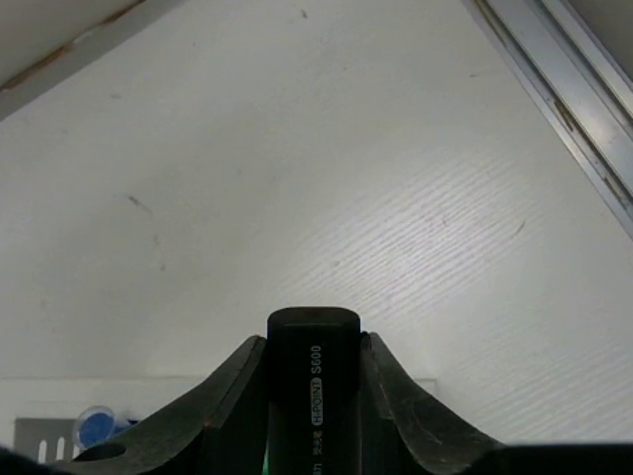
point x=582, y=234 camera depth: 13 inches.
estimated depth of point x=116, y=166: 16 inches.
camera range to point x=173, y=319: 14 inches.
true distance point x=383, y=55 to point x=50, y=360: 12 inches.
